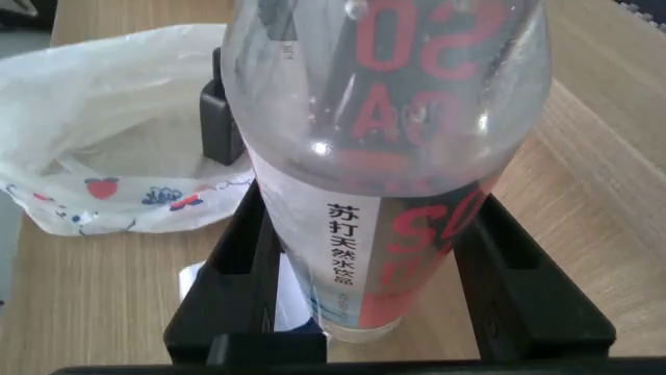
Which is closest to the camera between the point at [119, 252] and the point at [111, 147]?
the point at [119, 252]
Measure the point at [116, 165] to the point at [111, 147], straight line. (in millimeters) No need to be exact.
27 mm
Depth to the point at [108, 58], please. (in millimeters) No need to be exact.
349 mm
is the point at [116, 165] more distant from the lens than the point at [23, 158]
yep
What's the as-the-crow-flies distance from the point at [108, 58] to the point at [119, 252]? (in millimeters) No need to be exact.
199 mm
